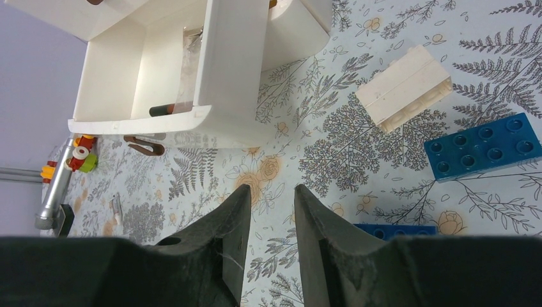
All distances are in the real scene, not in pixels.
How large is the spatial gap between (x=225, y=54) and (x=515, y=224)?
9.50 inches

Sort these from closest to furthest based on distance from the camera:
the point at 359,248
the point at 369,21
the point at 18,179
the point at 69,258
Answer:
the point at 69,258
the point at 359,248
the point at 369,21
the point at 18,179

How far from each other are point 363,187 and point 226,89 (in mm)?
152

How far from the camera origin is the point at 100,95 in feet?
1.16

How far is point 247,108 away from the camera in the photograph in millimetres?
235

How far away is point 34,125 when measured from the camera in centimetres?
72.9

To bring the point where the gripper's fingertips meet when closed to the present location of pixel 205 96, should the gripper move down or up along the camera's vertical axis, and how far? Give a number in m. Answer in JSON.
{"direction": "up", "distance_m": 0.061}

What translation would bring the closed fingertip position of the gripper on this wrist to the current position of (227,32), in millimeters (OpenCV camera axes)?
(-35, -114, 63)

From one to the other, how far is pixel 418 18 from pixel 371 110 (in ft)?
0.35

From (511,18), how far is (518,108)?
2.89 inches

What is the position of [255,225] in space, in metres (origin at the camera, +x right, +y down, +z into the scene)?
(-0.021, 0.081, 0.326)

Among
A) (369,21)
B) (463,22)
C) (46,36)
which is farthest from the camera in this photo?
(46,36)

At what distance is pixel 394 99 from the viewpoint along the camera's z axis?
0.740ft

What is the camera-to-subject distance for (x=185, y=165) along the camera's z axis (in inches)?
16.87

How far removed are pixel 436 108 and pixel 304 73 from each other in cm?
14.8

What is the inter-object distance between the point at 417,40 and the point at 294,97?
0.14 meters

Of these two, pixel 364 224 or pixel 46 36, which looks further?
pixel 46 36

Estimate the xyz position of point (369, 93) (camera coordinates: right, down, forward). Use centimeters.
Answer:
(8.3, -5.5, 23.9)

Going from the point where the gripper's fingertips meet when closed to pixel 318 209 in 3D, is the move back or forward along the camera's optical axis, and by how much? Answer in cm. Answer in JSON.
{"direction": "back", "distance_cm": 4.6}

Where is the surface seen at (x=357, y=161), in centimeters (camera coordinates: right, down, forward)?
(8.1, 0.5, 26.6)

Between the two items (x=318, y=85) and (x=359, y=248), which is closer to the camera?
(x=359, y=248)

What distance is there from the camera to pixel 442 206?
0.716ft

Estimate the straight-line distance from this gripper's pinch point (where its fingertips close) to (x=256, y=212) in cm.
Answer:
18.6

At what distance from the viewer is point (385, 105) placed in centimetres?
22.9

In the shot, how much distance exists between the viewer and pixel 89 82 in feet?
1.12

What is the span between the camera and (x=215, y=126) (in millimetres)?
200

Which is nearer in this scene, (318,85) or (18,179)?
(318,85)
